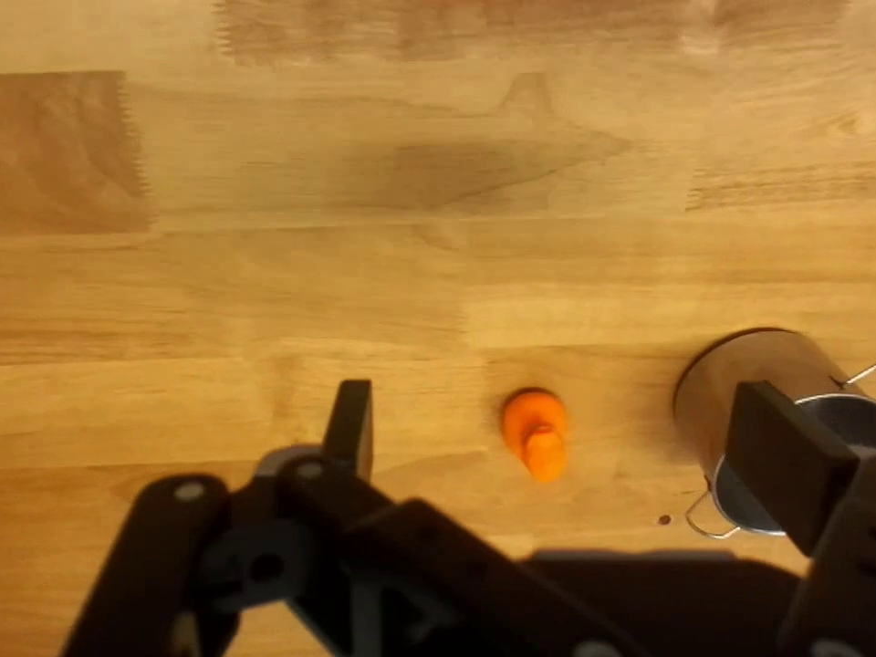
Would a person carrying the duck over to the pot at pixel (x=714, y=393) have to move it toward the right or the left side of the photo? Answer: Right.
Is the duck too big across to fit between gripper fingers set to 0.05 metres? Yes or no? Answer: No.
